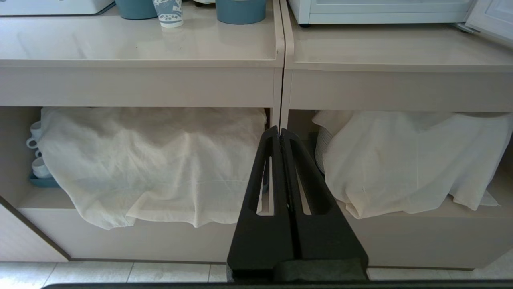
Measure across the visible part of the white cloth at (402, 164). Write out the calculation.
Real span ≈ 46.8 cm
Edges: (323, 164), (496, 166)
Apparent span = √((496 - 323)² + (166 - 164)²) = 173 px
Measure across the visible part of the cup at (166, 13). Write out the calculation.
Real span ≈ 5.2 cm
Edges: (157, 14), (181, 12)
Apparent span = √((181 - 157)² + (14 - 12)²) = 24 px
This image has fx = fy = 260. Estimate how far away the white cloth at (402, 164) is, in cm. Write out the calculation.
Distance from the camera = focal length × real span / apparent span = 260 × 46.8 / 173 = 70.3 cm
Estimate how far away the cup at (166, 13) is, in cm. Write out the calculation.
Distance from the camera = focal length × real span / apparent span = 260 × 5.2 / 24 = 56.3 cm
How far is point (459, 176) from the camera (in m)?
0.768
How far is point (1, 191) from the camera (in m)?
0.766
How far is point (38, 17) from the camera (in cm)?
63.9
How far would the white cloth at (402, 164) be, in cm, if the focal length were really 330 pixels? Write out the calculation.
Distance from the camera = focal length × real span / apparent span = 330 × 46.8 / 173 = 89.3 cm
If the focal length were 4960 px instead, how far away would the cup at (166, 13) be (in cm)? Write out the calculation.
Distance from the camera = focal length × real span / apparent span = 4960 × 5.2 / 24 = 1074.7 cm
